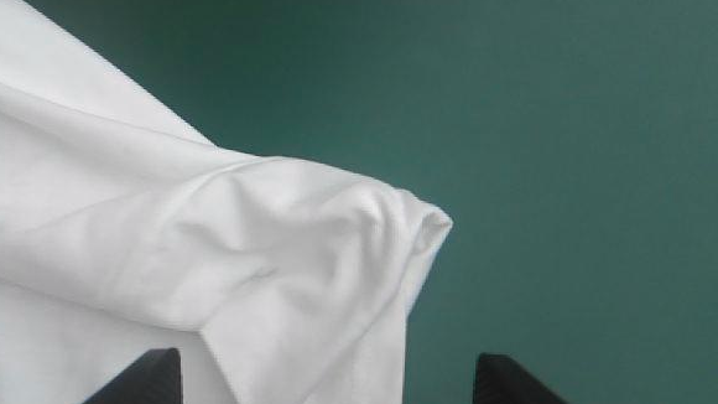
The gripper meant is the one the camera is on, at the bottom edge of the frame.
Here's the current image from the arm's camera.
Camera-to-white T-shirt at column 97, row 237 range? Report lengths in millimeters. ~275 mm
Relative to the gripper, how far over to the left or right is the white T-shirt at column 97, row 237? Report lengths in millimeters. Left by 102 mm
